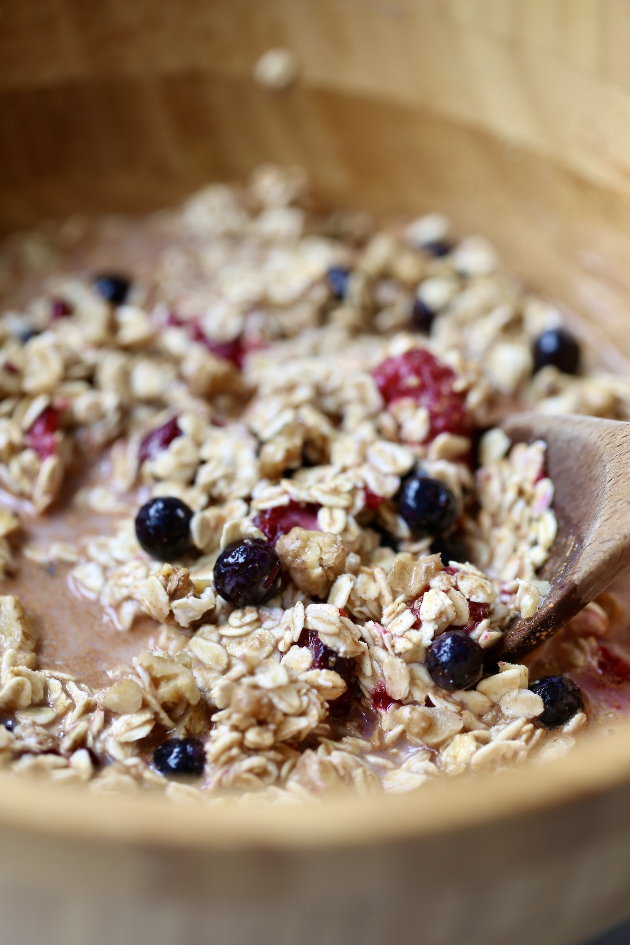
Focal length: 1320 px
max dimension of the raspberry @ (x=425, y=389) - 2.3 cm
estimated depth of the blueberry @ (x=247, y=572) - 24.2 cm
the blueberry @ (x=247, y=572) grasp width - 1.3 cm
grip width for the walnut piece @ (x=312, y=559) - 1.2 cm
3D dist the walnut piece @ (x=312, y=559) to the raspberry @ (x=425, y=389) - 5.6 cm
